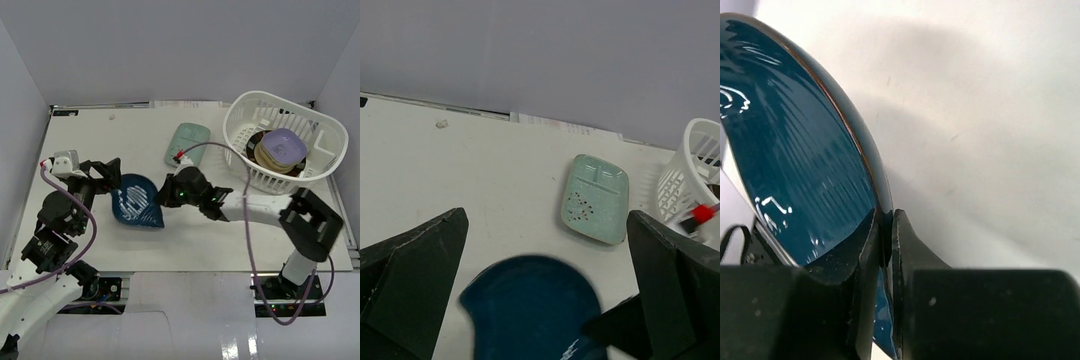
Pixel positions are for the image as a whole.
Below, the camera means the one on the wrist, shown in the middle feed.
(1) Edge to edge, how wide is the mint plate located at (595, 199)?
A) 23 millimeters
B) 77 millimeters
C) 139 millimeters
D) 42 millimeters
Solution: C
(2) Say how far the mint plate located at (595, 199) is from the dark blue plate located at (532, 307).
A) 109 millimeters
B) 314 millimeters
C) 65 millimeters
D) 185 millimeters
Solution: B
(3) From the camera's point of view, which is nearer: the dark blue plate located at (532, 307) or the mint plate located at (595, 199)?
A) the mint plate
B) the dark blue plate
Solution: B
